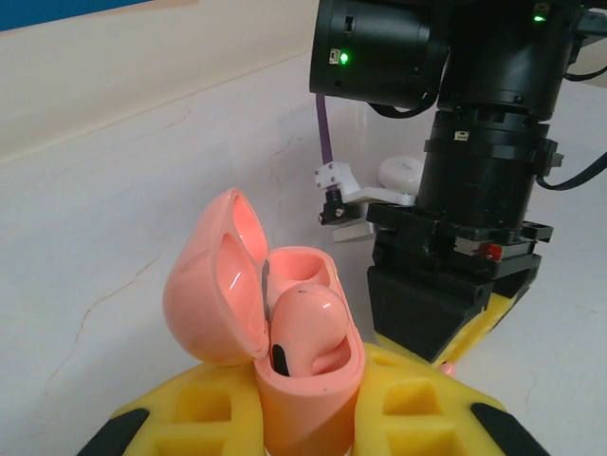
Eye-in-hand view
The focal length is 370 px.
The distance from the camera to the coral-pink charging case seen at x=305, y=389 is 6.7 cm.
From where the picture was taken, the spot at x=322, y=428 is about 7.0 cm away.
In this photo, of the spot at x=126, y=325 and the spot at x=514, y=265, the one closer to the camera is the spot at x=514, y=265.
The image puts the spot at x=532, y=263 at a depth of 20.2 cm.
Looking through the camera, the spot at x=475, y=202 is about 18.4 cm away.
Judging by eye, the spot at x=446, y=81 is 19.2 cm from the camera.
